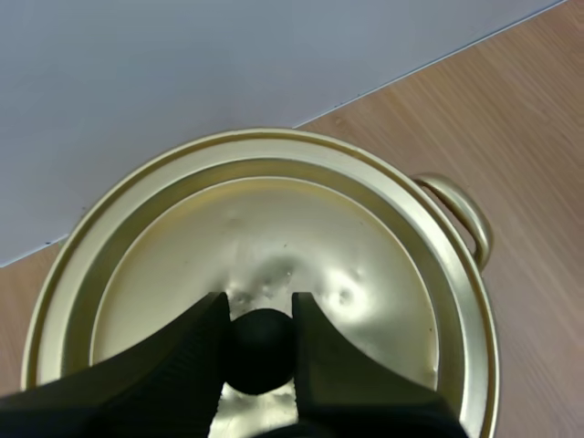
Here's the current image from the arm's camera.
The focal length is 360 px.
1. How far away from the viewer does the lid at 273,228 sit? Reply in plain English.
The range from the camera to the lid at 273,228 is 14.8 cm.
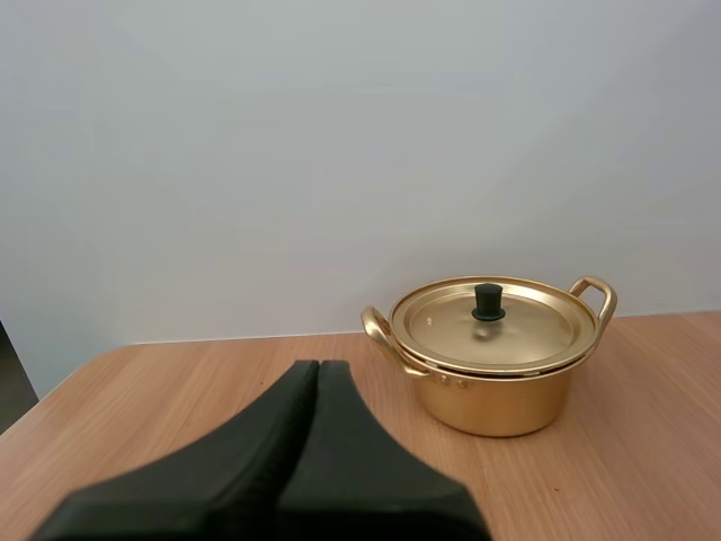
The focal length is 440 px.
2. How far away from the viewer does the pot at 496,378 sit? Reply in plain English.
The range from the camera to the pot at 496,378 is 30.3 cm.
